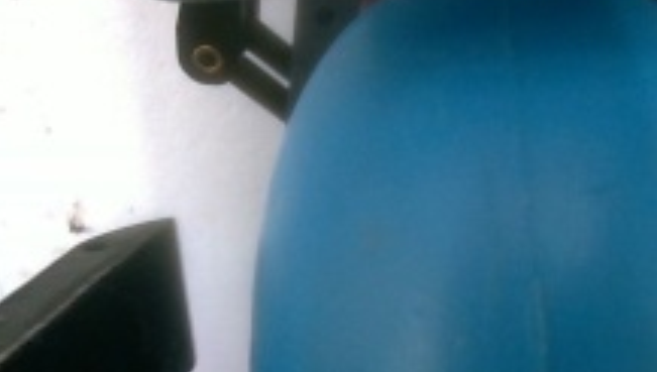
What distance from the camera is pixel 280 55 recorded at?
0.11 meters

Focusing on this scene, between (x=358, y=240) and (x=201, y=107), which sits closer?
(x=358, y=240)

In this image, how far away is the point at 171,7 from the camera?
255 millimetres

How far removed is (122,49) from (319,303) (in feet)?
0.72

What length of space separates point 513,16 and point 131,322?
0.197 ft

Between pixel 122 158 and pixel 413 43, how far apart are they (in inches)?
8.57

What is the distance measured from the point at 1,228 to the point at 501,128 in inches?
10.72

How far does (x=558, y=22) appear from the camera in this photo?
0.236 feet

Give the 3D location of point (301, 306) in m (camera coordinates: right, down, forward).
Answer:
(-0.003, 0.012, 0.068)

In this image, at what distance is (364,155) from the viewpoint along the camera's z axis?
0.231 feet

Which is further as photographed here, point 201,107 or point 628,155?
point 201,107

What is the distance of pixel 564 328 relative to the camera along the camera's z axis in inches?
2.24

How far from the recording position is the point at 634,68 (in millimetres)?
67

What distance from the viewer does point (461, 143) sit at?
0.220 feet

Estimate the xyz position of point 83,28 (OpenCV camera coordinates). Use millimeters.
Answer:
(-89, -58, 263)

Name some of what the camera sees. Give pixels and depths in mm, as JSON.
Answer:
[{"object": "bottle", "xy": [528, 300], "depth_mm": 59}]

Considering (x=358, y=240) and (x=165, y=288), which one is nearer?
(x=358, y=240)

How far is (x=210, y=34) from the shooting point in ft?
0.36
